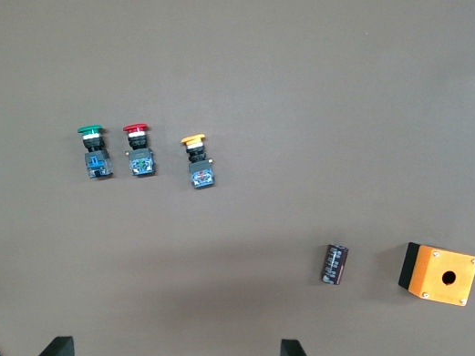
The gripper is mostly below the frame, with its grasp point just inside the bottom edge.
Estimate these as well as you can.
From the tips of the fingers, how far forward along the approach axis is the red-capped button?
around 40.6 cm

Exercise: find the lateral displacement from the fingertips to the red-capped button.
left 8.2 cm

